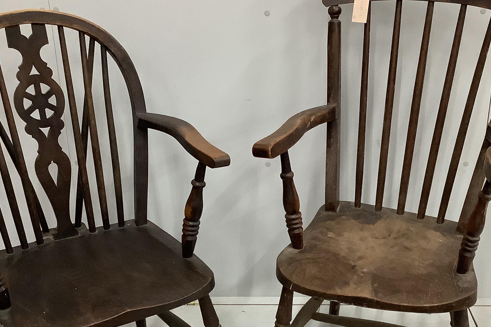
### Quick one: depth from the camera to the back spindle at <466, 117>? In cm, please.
About 173.6 centimetres

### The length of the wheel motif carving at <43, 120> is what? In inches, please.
About 19.3 inches

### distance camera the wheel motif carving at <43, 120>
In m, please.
About 1.725 metres

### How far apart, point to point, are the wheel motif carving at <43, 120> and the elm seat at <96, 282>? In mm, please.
About 411 millimetres

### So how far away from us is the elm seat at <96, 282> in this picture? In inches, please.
About 62.7 inches

